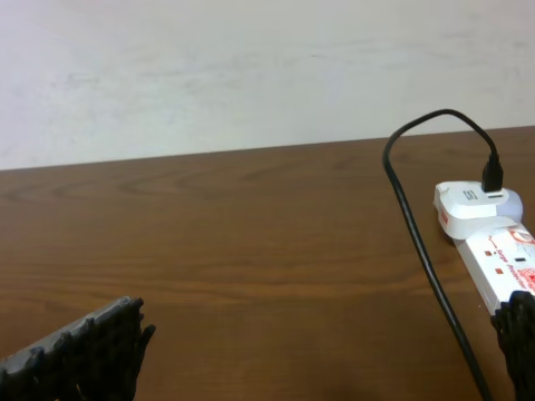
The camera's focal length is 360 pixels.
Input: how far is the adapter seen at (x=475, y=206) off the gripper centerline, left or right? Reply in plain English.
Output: 146 millimeters to the right, more or less.
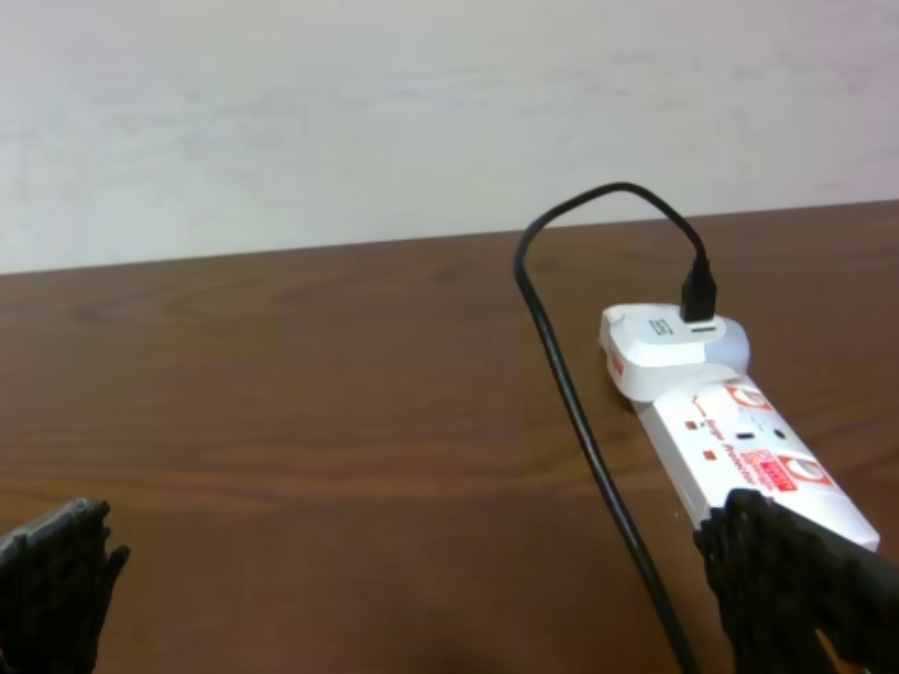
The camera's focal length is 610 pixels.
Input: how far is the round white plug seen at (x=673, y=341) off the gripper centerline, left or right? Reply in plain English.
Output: 149 millimeters to the right, more or less.
